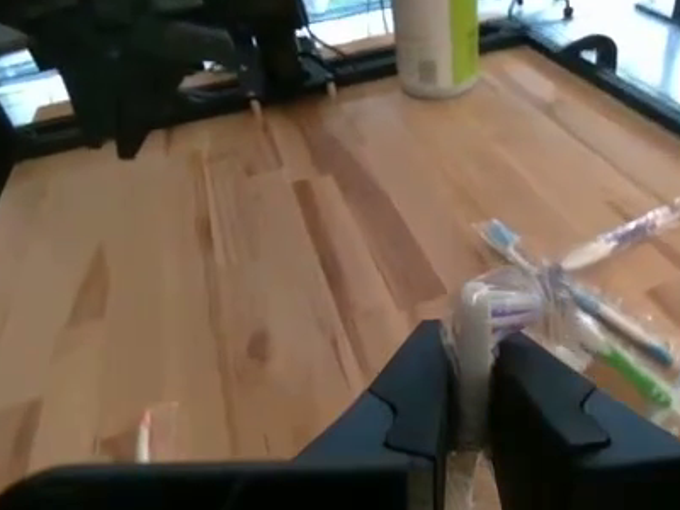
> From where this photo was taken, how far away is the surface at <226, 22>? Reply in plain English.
Measured from the camera, the surface at <226, 22> is 71.5 centimetres away.
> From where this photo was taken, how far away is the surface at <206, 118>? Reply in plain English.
Measured from the camera, the surface at <206, 118> is 77.1 centimetres away.
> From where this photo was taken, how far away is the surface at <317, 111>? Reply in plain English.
Measured from the camera, the surface at <317, 111> is 73.8 centimetres away.
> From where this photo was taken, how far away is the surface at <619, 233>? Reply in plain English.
Measured from the camera, the surface at <619, 233> is 43.4 centimetres away.
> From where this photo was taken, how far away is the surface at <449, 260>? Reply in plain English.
Measured from the camera, the surface at <449, 260> is 46.7 centimetres away.
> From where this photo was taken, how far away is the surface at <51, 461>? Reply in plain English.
Measured from the camera, the surface at <51, 461> is 38.5 centimetres away.
